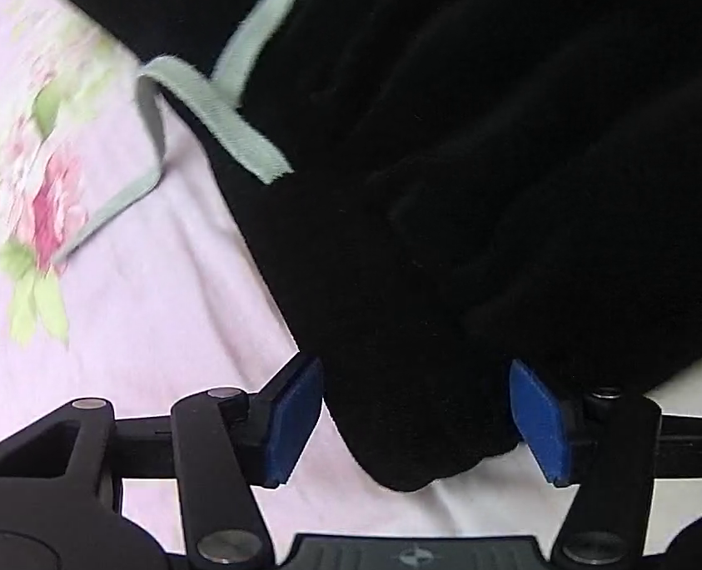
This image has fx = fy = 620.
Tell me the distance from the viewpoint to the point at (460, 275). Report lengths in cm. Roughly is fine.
The point at (460, 275) sits 19 cm from the camera.
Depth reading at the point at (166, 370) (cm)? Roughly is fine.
In camera coordinates, the point at (166, 370) has a depth of 28 cm.
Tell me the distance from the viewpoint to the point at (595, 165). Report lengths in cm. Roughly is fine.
The depth at the point at (595, 165) is 17 cm.
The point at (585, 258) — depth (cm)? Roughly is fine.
The distance between the lens and the point at (585, 258) is 17 cm.
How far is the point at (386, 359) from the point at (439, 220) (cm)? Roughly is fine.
Taking depth into account, the point at (386, 359) and the point at (439, 220) are 5 cm apart.
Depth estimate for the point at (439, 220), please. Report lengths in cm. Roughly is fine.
From the look of it, the point at (439, 220) is 20 cm from the camera.
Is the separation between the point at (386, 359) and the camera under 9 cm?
nope
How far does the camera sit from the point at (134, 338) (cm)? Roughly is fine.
The camera is separated from the point at (134, 338) by 29 cm.
